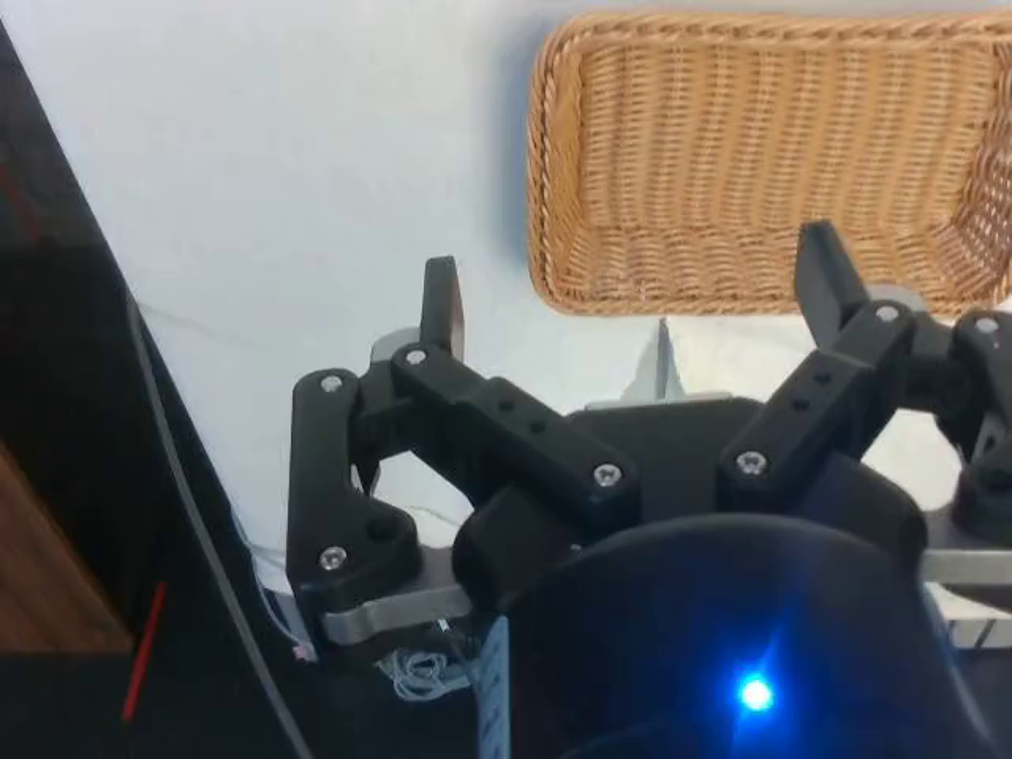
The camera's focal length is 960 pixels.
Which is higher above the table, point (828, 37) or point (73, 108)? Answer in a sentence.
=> Of point (828, 37) and point (73, 108), point (828, 37) is higher.
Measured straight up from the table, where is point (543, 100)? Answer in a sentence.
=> Relative to the table, the height of point (543, 100) is 0.054 metres.
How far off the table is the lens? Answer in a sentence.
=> The camera is 0.496 metres above the table.
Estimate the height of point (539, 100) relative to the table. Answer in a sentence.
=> Measured up from the table, point (539, 100) is at 0.054 metres.
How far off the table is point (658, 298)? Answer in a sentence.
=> Point (658, 298) is 0.049 metres above the table.
